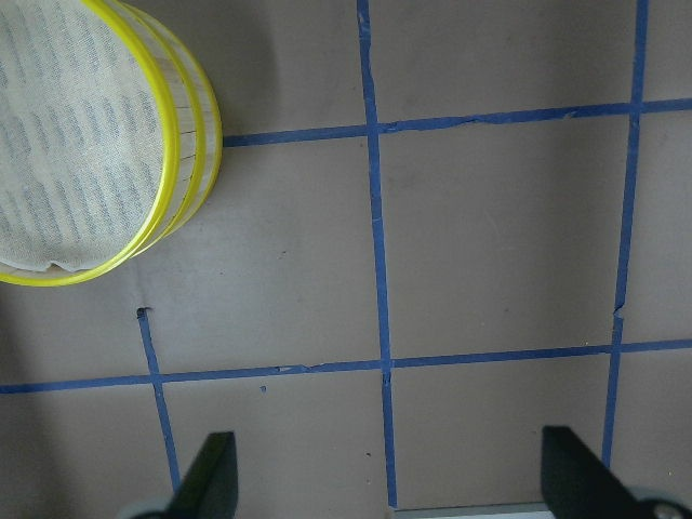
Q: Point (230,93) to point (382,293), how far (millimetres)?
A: 235 mm
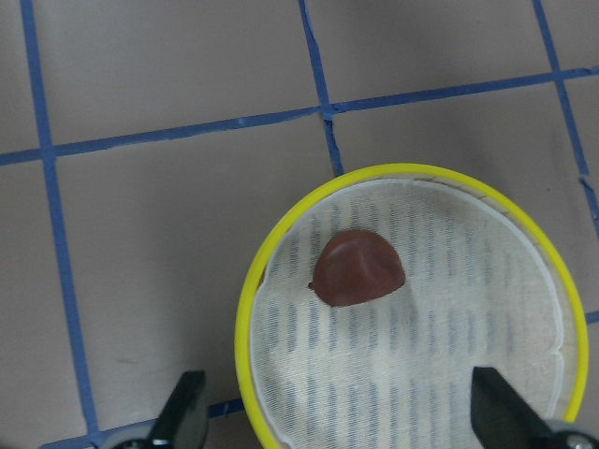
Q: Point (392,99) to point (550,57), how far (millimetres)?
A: 175 mm
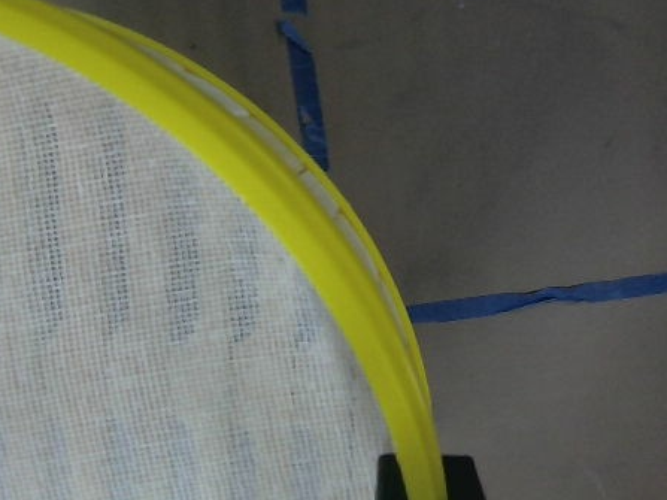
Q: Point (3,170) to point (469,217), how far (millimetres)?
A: 199 mm
